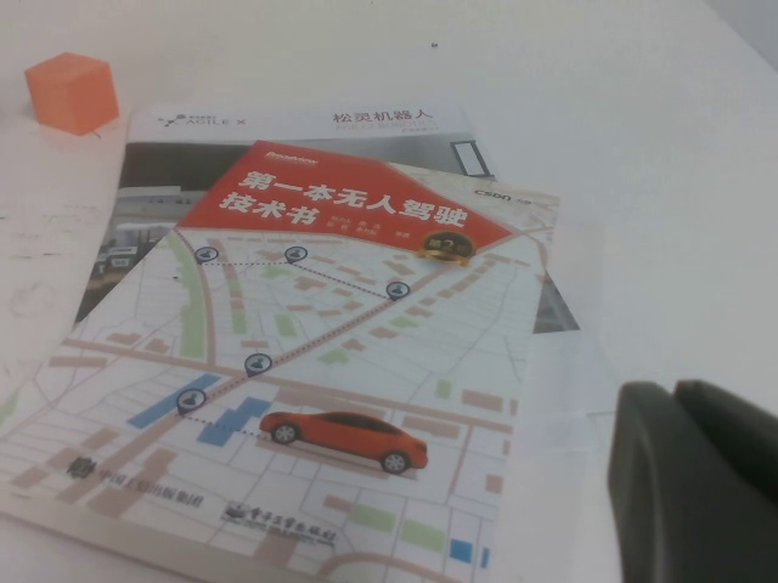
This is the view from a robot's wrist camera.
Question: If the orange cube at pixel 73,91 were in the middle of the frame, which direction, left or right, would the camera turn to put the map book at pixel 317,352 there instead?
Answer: right

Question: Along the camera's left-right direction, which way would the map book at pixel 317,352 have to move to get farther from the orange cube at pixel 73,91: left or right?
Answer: right

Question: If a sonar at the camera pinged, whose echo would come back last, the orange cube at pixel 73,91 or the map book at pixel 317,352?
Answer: the orange cube

